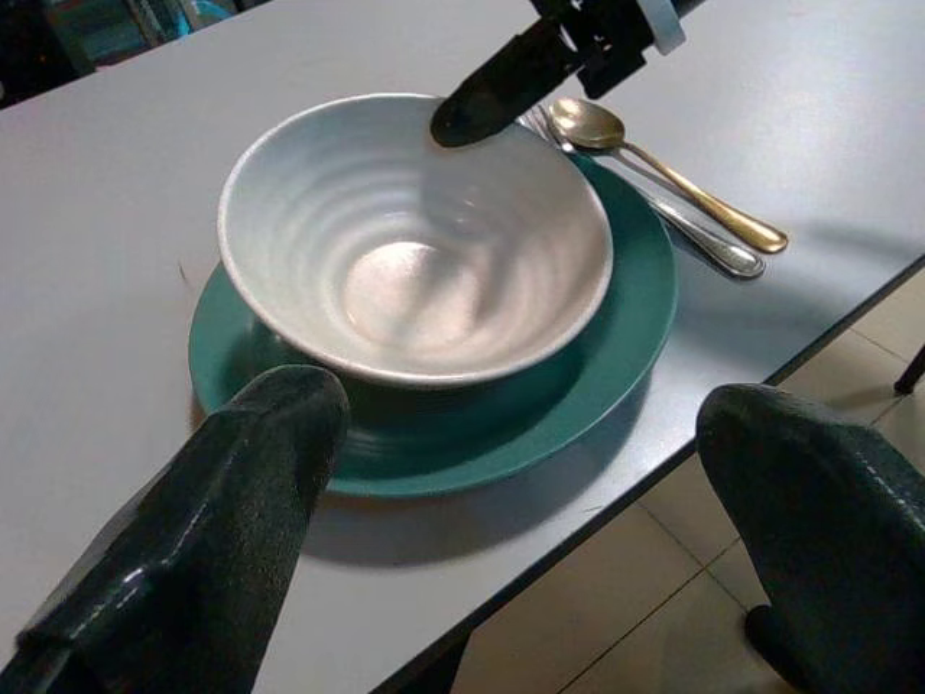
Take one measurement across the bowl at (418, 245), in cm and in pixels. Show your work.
Actual size ≈ 15.3 cm
Edges: (226, 179), (597, 307)
Size in the image = √((597 - 226)² + (307 - 179)²) = 392 px
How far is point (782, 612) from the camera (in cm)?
8.0
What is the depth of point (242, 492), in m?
0.07
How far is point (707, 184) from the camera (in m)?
0.33
